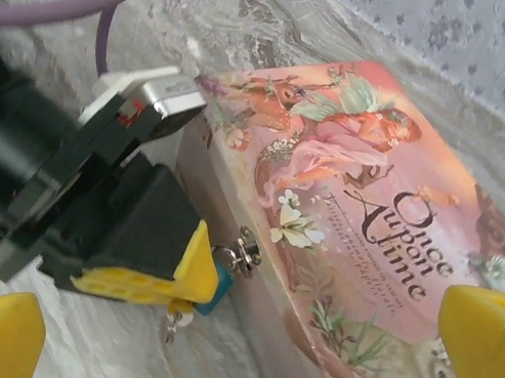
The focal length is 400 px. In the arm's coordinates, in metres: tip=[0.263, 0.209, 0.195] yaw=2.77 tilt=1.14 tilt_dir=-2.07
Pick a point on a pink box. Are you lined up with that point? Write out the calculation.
Pink box: at (369, 208)
Going straight down, the gripper lands: below the image
Error right in the image ≈ 0.107 m
Error up in the image ≈ 0.099 m
Image right, in the arm's axes = (cos(yaw), sin(yaw)) = (cos(2.77), sin(2.77)) = (-0.932, 0.363)
Image up, in the arm's axes = (-sin(yaw), cos(yaw)) = (-0.363, -0.932)
Move = error right × image right + error up × image up = 0.107 × (-0.932, 0.363) + 0.099 × (-0.363, -0.932) = (-0.136, -0.053) m
New position = tip + move = (0.263, 0.209) + (-0.136, -0.053) = (0.127, 0.156) m
Distance to move = √((-0.136)² + (-0.053)²) = 0.146 m
Lined up (within 0.02 m)? 0.146 ≥ 0.02, so no
